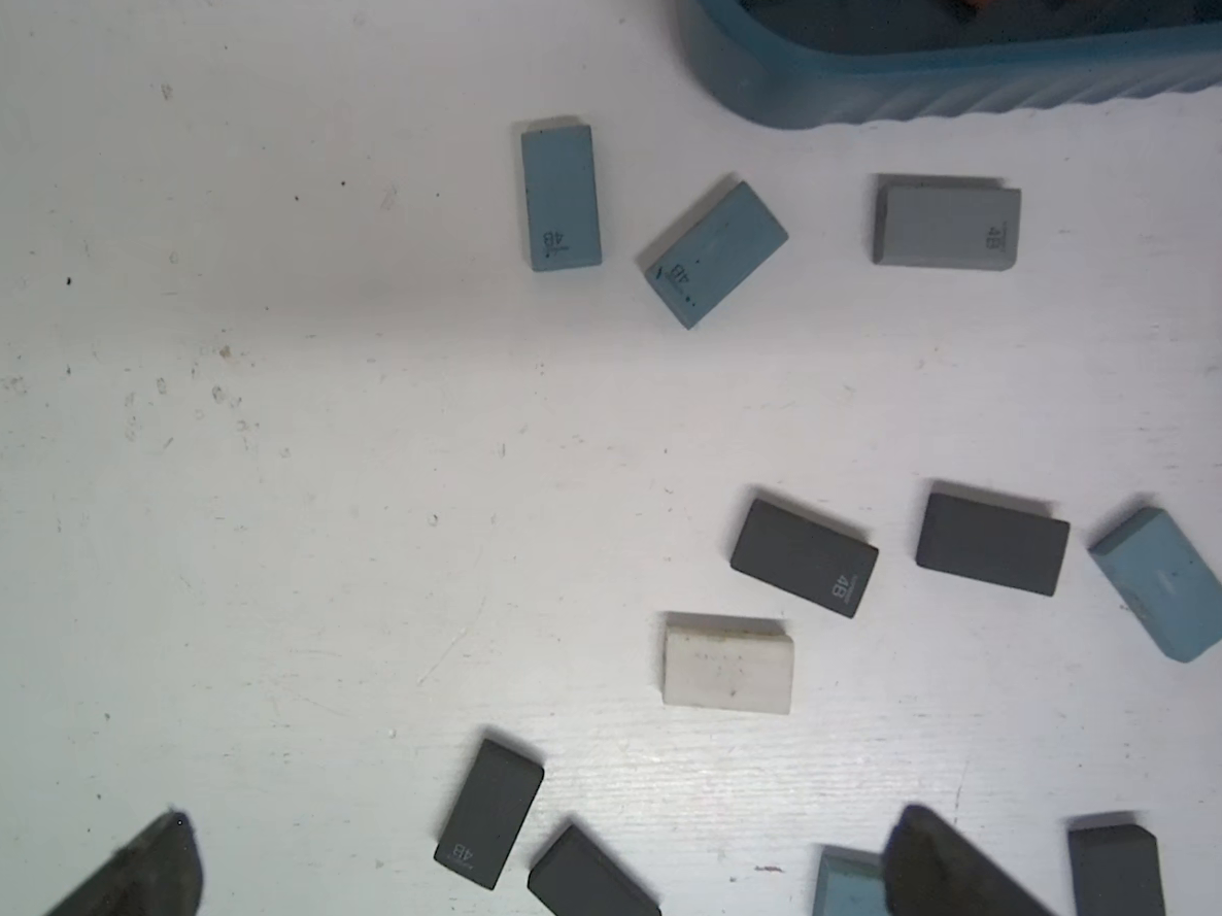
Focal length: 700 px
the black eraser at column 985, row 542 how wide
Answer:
Approx. 2.5 cm
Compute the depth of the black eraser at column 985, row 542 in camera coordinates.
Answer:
Approx. 23.8 cm
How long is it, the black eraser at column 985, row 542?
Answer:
Approx. 4.7 cm
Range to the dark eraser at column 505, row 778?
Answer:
Approx. 25.0 cm
